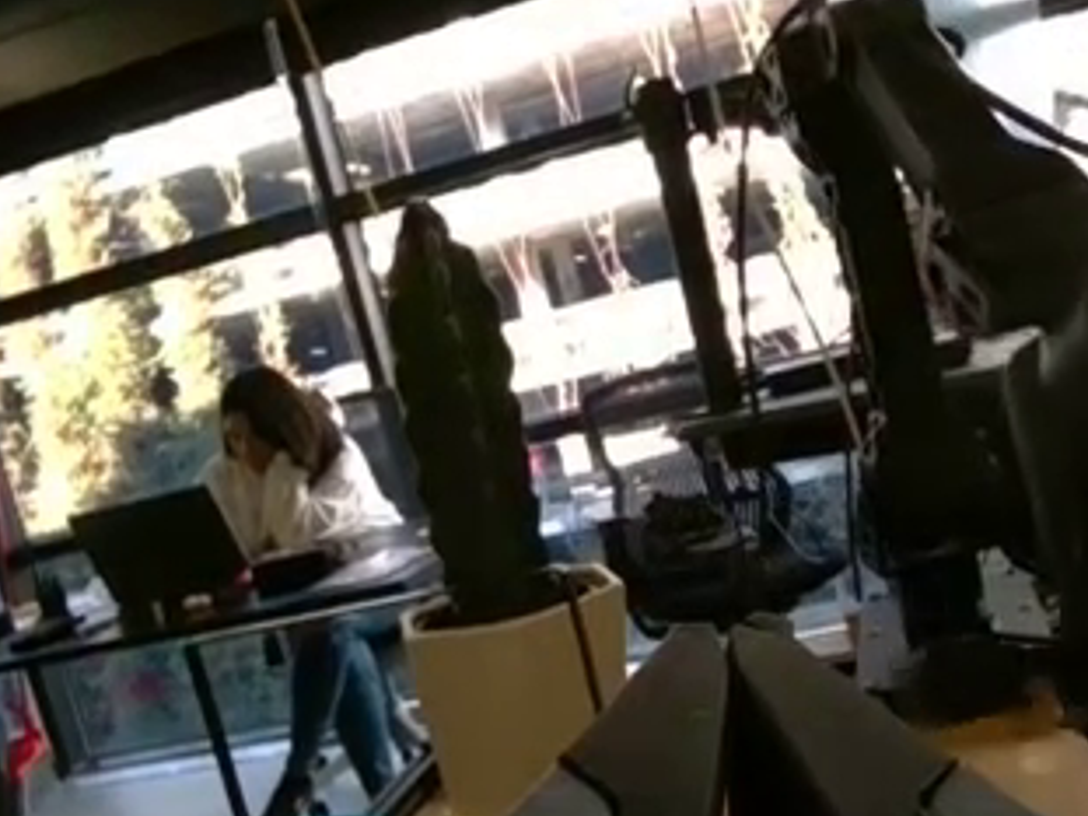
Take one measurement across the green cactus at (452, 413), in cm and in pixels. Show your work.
Actual size ≈ 6.4 cm
Endpoints: (407, 423), (517, 400)
Apparent size = √((517 - 407)² + (423 - 400)²) = 112 px
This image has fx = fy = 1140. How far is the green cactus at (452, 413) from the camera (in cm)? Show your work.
Distance = focal length × actual size / apparent size = 1140 × 6.4 / 112 = 65.1 cm
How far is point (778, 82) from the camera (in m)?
0.673
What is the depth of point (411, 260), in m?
0.616
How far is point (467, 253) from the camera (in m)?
0.632
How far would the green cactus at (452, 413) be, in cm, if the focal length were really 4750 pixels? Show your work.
Distance = focal length × actual size / apparent size = 4750 × 6.4 / 112 = 271.4 cm
